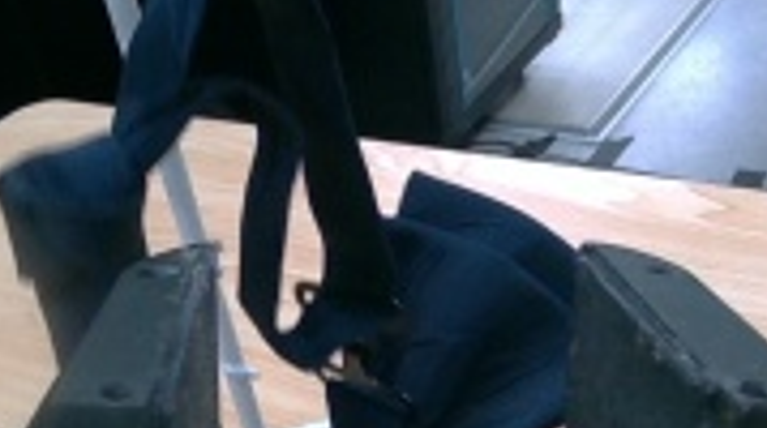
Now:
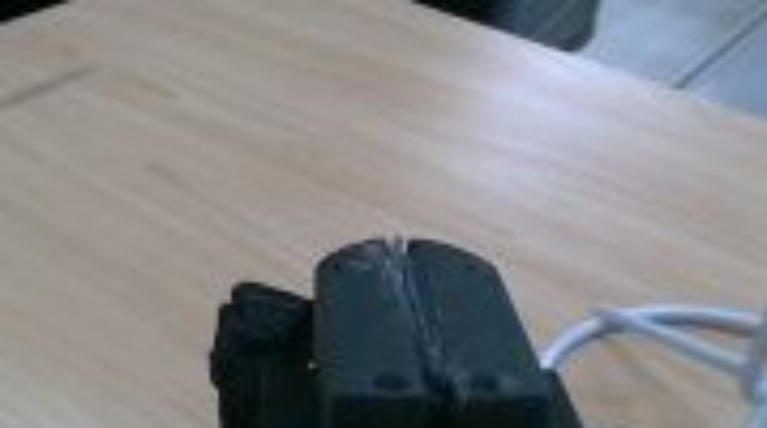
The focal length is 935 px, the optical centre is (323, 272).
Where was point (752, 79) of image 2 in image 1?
[740, 22]
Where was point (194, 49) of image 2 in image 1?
out of view
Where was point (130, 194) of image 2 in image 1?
out of view
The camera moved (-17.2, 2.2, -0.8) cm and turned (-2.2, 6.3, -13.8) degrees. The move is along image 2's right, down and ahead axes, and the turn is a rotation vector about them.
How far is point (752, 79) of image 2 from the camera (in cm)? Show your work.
In image 1: (740, 22)
Lens distortion: small
Corrected for the turn = (740, 22) rotated by (2.2, -6.3, 13.8) degrees = (675, 87)
Shift in x = 675 − 752 = -77 px
Pixels from centre = 675 − 323 = 352 px
Depth = (focal length × move right − pixels from centre × move ahead) / shift = (935 × (-17.2) − 352 × (-0.8)) / (-77) = (-16082 − (-281.6)) / (-77) = -15800.4 / (-77) = 205.2 cm
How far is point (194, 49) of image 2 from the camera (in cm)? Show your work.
In image 1: out of view, so can't triangulate
Estimated depth ≈ 48.4 cm
